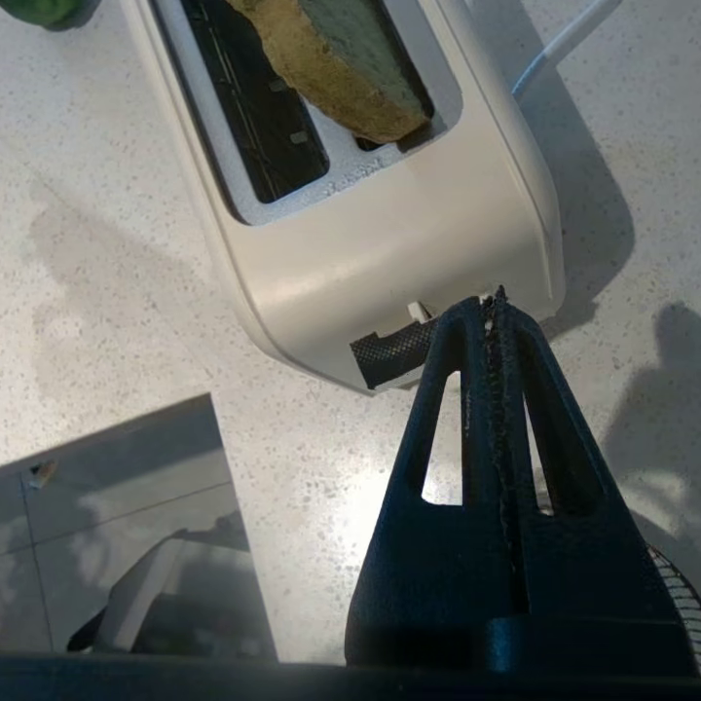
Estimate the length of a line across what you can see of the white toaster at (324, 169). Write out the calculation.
True span ≈ 11.9 cm
Edge pixels: (200, 214), (514, 102)
Span in pixels = √((514 − 200)² + (214 − 102)²) = 333 px
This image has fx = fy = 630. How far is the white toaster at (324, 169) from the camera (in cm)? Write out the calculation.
Depth = focal length × true span ÷ span in pixels = 630 × 11.9 ÷ 333 = 22.5 cm
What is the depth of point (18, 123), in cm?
45.2
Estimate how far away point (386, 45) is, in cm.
21.9
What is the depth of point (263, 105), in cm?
24.1
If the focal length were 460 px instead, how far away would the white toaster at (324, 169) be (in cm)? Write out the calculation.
Depth = focal length × true span ÷ span in pixels = 460 × 11.9 ÷ 333 = 16.4 cm
